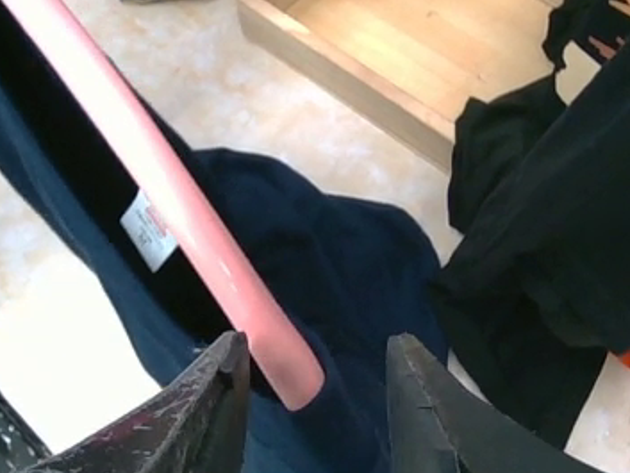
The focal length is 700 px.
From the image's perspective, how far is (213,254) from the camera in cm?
15.3

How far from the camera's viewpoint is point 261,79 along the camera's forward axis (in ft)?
2.289

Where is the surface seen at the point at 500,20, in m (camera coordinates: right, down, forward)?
(0.188, -0.218, 0.703)

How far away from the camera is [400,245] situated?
587 millimetres

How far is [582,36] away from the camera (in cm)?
54.8

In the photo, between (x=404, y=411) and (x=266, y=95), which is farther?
(x=266, y=95)

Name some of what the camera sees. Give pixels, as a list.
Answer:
- white label (145,231)

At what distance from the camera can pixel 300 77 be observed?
69.4 cm

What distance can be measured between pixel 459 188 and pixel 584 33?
156mm

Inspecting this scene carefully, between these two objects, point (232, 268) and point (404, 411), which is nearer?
point (404, 411)

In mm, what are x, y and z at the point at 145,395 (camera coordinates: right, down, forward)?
(-136, 128, 566)

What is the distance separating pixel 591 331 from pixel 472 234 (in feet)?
0.346

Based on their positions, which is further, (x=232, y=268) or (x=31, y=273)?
(x=31, y=273)

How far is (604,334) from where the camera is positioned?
34.1cm

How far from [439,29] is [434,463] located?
2.213ft

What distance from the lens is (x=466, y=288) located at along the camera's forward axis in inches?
20.29

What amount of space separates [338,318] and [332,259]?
0.057 metres

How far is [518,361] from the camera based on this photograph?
21.22 inches
